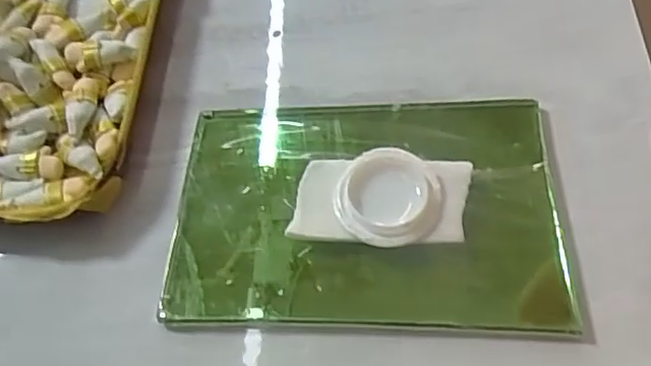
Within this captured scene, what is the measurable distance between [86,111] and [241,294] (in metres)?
0.07

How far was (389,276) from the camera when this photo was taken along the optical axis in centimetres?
15.9

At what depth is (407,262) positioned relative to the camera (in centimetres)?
16.0

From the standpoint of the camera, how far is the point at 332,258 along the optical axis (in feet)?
0.53

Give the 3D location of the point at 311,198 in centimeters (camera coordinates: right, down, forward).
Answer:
(-0.4, 0.4, 16.6)

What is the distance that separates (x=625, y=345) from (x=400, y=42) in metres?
0.11

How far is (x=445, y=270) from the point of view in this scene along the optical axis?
15.9 cm

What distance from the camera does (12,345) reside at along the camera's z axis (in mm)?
157

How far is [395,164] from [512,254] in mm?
39

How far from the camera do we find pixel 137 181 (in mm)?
180

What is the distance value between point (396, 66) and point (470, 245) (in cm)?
6.6

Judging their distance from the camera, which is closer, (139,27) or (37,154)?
(37,154)

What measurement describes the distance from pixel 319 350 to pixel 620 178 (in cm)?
9.7

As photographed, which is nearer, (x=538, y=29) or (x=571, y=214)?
(x=571, y=214)

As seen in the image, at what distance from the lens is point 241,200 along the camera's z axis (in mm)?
169

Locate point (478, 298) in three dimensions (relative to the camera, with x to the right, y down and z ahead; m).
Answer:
(0.039, 0.029, 0.155)

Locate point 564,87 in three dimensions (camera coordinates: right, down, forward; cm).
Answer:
(7.3, -2.9, 18.8)

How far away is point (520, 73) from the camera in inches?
7.54

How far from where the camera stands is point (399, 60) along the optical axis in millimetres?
197

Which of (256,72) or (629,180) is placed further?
(256,72)

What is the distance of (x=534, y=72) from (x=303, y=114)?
74 mm
